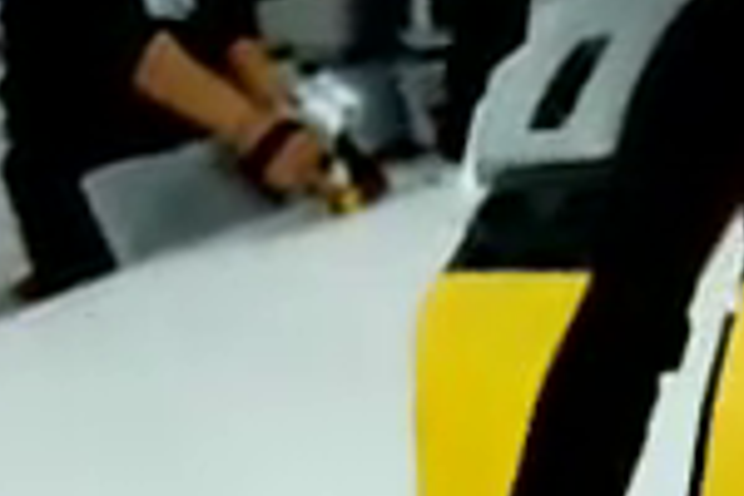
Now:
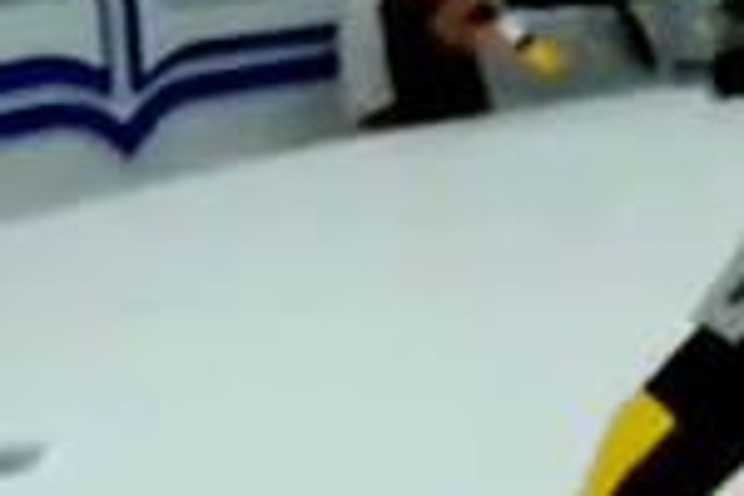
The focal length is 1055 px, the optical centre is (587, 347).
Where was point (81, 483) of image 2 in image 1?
out of view
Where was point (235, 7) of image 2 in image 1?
out of view
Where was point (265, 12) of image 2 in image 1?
out of view
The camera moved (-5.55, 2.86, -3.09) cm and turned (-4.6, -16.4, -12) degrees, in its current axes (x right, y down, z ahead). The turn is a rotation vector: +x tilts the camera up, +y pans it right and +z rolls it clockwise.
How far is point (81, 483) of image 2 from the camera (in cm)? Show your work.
Match in image 1: out of view, so can't triangulate
Depth by eye ≈ 46.1 cm
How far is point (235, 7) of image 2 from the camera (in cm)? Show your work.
Match in image 1: out of view, so can't triangulate
Depth by eye ≈ 230.6 cm
